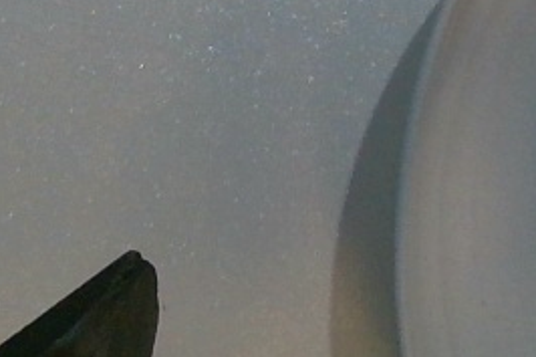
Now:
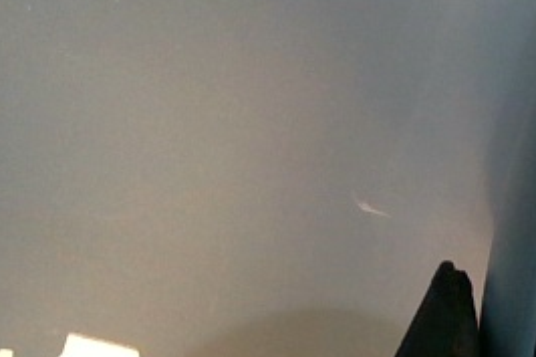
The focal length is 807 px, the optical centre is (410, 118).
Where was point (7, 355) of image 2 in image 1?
out of view
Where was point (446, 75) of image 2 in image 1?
out of view
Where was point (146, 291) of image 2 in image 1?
out of view
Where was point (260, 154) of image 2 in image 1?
out of view
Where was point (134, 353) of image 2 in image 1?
out of view
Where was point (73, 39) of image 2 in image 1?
out of view
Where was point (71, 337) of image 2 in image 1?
out of view
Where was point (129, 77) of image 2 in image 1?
out of view
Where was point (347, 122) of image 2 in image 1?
out of view
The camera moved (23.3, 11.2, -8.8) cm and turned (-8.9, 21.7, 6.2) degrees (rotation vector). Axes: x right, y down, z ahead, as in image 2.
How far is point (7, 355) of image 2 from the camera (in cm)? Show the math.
In image 1: out of view, so can't triangulate
Depth by eye ≈ 32.3 cm
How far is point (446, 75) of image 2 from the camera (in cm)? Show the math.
In image 1: out of view, so can't triangulate
Depth by eye ≈ 43.5 cm
